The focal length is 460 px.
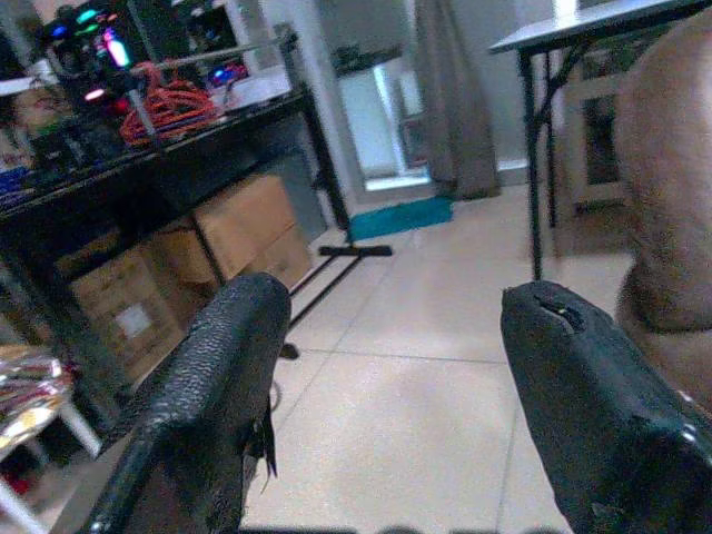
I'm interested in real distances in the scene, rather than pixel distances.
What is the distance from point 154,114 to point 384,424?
38.67 inches

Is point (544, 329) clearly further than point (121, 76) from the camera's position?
No

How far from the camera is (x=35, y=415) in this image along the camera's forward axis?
0.970 meters

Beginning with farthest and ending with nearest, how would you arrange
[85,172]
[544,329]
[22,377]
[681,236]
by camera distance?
[85,172] > [22,377] > [681,236] > [544,329]

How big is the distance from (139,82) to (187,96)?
136mm

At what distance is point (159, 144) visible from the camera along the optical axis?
119.1 centimetres

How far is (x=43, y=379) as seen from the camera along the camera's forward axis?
101.7 cm

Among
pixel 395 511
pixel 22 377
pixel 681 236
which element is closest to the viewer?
pixel 681 236

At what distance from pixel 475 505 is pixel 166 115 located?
1.162 meters

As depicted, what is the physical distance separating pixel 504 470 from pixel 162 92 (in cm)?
117.9

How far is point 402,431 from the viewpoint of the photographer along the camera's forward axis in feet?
3.264

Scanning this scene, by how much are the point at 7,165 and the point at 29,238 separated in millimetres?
560

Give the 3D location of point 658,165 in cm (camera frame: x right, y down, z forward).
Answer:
(34.4, -11.6, 52.0)

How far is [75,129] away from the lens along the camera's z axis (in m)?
1.289

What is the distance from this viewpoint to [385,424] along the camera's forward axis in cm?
102.3

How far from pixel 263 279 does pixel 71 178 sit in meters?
1.253

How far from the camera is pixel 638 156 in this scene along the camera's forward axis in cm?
53.9

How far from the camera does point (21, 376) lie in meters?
0.990

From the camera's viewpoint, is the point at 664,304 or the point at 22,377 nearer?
the point at 664,304

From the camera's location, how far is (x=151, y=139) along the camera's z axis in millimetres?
1166

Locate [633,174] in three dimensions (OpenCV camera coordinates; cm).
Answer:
(32.7, -10.9, 53.9)

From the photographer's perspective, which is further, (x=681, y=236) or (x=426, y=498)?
(x=426, y=498)

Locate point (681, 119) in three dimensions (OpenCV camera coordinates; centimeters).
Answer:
(37.6, -17.1, 52.8)
